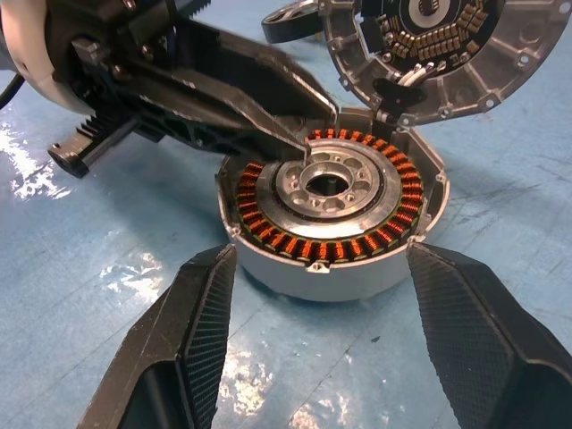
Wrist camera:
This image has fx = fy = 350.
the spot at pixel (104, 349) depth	14 cm
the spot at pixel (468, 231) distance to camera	16 cm
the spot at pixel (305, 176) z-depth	16 cm
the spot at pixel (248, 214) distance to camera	15 cm
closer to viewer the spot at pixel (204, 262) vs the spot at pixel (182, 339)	the spot at pixel (182, 339)
